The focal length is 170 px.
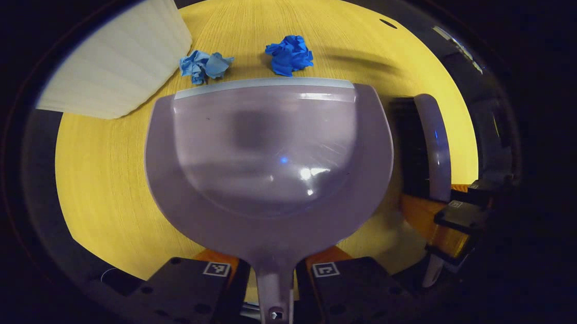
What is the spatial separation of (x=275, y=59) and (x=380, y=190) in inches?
6.37

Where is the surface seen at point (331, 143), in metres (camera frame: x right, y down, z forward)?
(0.039, -0.019, 0.143)

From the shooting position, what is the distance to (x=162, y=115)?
118mm

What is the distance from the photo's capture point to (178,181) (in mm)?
120

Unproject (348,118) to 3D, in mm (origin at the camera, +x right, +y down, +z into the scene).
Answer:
(57, -47, 145)

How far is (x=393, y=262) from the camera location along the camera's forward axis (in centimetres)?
16.0

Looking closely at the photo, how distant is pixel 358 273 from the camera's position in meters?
0.062

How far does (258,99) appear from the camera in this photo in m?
0.136

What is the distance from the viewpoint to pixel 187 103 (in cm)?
12.9

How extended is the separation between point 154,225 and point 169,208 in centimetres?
7.7

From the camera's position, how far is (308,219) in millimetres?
124

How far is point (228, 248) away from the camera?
92 mm

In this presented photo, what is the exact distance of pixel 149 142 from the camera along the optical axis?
10.4 centimetres

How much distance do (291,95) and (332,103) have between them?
0.039 meters

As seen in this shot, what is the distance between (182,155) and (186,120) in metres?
0.039

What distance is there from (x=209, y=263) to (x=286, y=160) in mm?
105

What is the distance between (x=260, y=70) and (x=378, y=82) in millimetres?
143

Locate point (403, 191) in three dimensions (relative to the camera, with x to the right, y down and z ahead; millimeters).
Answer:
(139, 38, 161)
